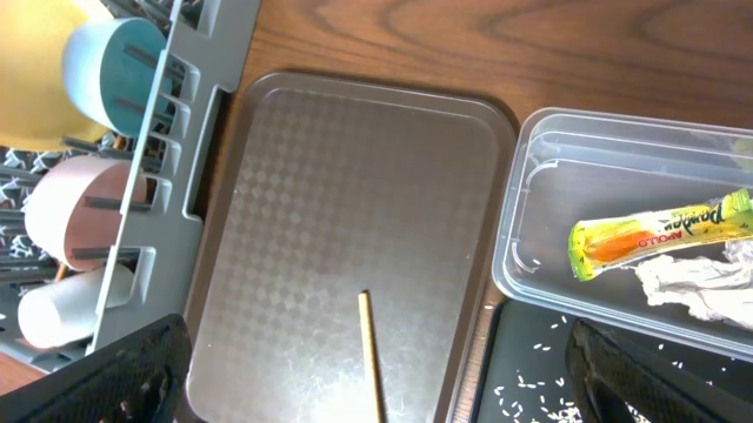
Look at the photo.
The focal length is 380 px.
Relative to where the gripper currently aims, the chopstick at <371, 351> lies 0.1 in left and 8.4 in down.
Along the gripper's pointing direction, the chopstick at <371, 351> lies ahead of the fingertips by 8.4 in.
